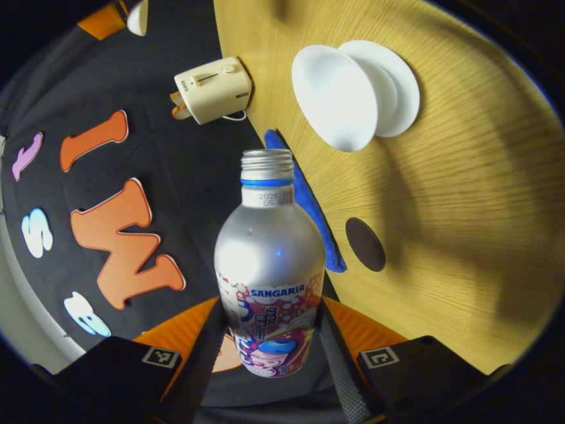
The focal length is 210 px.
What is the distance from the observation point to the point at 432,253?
14.8cm

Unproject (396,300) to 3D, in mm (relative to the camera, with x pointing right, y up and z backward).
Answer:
(159, -135, -231)

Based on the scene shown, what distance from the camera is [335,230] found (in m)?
0.354

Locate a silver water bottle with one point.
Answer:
(268, 252)

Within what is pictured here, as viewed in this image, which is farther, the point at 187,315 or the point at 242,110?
the point at 242,110

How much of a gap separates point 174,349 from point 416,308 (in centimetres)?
25.2

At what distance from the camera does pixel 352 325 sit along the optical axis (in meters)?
0.092

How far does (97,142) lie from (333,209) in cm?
71.3

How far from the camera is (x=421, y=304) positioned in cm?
17.5

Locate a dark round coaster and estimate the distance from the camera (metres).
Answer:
(365, 244), 0.267 metres

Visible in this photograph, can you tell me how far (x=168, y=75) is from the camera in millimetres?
413

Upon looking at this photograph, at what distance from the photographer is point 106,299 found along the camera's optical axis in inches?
16.89

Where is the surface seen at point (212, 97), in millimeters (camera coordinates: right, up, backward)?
(-142, 278, -363)

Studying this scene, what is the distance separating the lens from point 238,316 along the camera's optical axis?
9.6 centimetres

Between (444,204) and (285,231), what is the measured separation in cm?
12.4

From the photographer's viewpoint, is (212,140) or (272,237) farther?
(212,140)

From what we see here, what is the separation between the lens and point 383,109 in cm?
9.0

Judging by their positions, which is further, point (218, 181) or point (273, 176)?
point (218, 181)

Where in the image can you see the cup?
(334, 99)

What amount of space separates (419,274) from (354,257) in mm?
150
